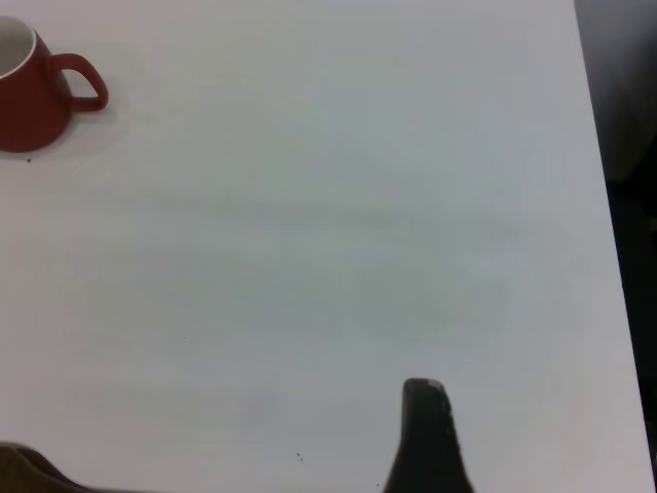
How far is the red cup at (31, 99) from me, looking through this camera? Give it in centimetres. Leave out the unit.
51.8
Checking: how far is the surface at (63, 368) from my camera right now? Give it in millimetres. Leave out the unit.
477
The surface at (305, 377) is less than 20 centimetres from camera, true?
No.
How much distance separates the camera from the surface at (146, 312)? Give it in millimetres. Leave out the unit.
499
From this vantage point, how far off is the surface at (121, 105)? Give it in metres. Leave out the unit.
0.595
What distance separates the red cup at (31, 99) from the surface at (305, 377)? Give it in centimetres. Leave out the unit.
32.0
